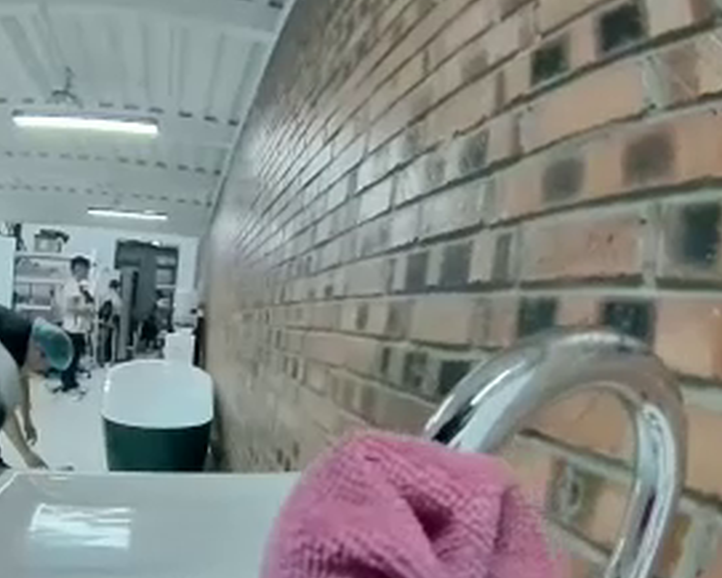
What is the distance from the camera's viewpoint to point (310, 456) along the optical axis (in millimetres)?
747

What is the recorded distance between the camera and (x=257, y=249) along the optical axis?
1.582 meters

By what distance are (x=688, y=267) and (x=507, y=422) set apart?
0.664 feet

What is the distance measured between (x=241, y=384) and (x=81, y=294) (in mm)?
2924

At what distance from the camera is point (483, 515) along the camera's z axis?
0.064m

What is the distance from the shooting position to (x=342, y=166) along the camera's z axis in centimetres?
81.2

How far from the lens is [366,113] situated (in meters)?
0.736

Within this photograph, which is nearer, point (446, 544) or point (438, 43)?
point (446, 544)

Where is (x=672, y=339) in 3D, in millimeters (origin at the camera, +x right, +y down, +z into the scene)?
(191, 20, 217)

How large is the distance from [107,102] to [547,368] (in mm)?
4154

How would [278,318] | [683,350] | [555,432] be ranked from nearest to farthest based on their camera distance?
[683,350], [555,432], [278,318]

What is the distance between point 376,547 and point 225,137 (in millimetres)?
4170

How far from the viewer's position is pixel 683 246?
0.224 metres

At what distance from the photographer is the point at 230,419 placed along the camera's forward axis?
1.812 metres

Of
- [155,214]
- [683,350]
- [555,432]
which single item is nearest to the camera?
[683,350]

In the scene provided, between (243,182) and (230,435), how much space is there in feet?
4.646

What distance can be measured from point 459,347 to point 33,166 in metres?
4.989

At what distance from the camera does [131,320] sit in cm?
356.4

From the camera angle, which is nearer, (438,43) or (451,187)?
(451,187)

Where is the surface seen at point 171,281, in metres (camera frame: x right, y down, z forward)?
(-1.871, -0.142, 3.842)

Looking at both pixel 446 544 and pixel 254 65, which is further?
pixel 254 65

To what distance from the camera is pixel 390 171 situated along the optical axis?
2.022 ft

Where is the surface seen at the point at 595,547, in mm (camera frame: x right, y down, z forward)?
(167, 165, 218)
